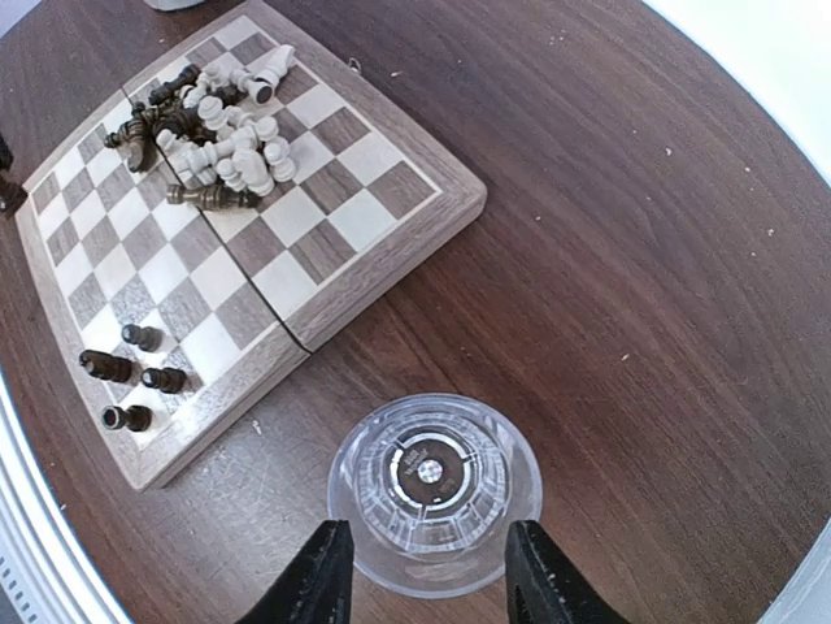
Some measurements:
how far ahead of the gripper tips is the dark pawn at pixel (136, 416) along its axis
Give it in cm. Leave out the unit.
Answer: 10.8
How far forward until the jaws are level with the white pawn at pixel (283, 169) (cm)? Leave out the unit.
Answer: 20.1
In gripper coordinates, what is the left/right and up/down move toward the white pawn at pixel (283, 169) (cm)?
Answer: left by 8.7, up by 6.4
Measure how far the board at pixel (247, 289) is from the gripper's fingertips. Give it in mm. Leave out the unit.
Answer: 194
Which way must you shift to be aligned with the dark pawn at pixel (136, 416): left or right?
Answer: left
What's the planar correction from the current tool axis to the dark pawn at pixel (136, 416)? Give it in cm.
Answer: left by 16.8, down by 5.6
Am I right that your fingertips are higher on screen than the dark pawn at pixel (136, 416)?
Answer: no
